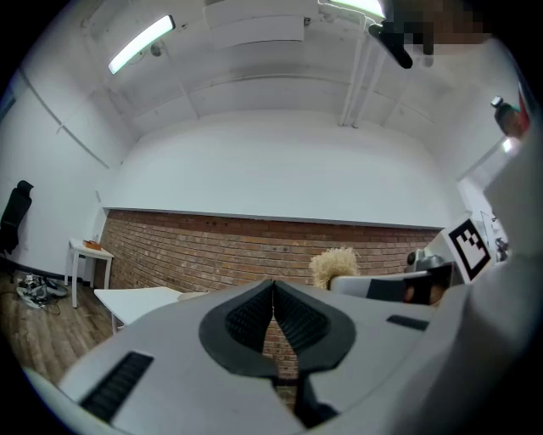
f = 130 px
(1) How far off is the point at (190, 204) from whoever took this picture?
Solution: Maybe 106.4cm.
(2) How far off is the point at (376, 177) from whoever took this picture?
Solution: Maybe 106.3cm.
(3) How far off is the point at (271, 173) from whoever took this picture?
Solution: Maybe 112.2cm.
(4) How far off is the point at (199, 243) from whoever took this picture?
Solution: Maybe 107.0cm.
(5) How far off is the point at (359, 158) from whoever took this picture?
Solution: Maybe 116.2cm.
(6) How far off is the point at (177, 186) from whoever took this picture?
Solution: Maybe 115.5cm.
